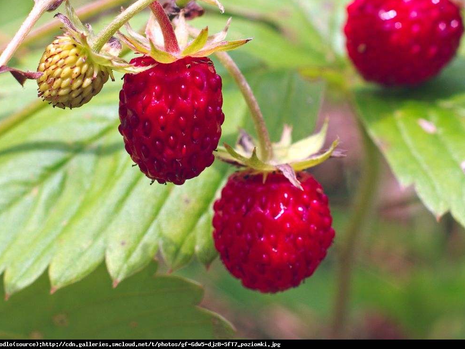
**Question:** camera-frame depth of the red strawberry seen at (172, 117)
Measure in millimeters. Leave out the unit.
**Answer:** 111

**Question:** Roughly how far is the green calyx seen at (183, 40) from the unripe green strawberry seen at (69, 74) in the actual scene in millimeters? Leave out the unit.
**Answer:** 16

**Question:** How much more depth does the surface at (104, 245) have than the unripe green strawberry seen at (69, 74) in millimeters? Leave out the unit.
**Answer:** 31

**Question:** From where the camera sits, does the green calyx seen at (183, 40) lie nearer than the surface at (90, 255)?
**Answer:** Yes

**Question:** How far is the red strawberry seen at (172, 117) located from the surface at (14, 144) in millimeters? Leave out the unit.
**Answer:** 46

